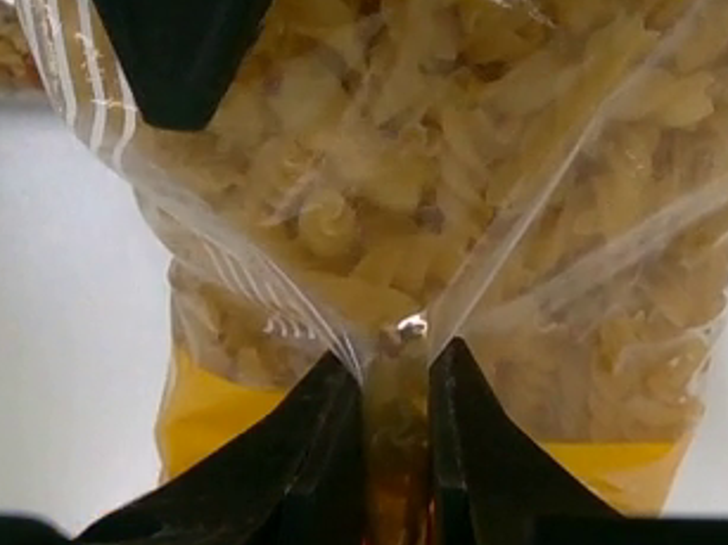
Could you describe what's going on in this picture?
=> Dark gripper fingers are at the bottom of the view, with a see-through plastic package pinched between them. The plastic is creased where the fingers meet, and a pale surface shows at the sides.
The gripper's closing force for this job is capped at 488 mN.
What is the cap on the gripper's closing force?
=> 488 mN
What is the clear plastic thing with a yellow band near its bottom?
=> It is a bag of spiral-shaped dry pasta.
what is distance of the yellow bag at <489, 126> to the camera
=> It's about 153 millimetres away.
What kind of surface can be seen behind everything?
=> A plain, pale white or grey surface
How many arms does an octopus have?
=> Eight
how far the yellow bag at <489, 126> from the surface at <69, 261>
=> I'd say 249 millimetres.
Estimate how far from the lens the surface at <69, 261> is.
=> 363 millimetres from the camera.
